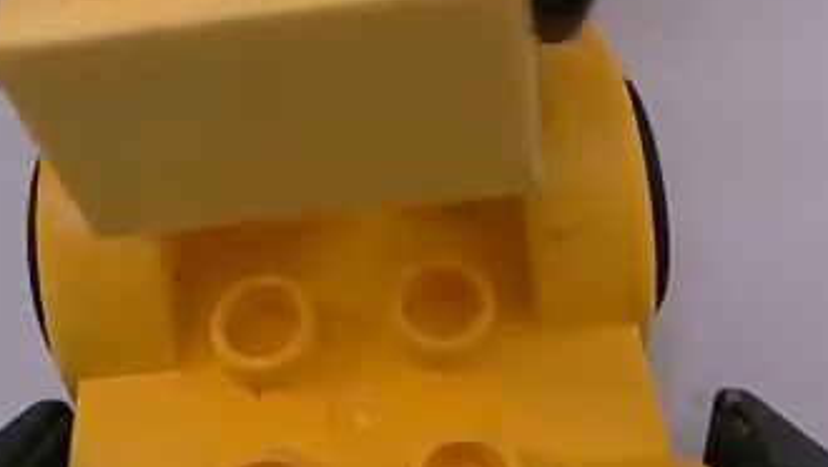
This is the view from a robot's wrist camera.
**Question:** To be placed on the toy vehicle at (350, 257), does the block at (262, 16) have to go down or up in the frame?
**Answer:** Down

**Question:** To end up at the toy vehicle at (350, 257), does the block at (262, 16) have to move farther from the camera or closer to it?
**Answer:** Farther

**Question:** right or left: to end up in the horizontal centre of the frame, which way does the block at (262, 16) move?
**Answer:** Right

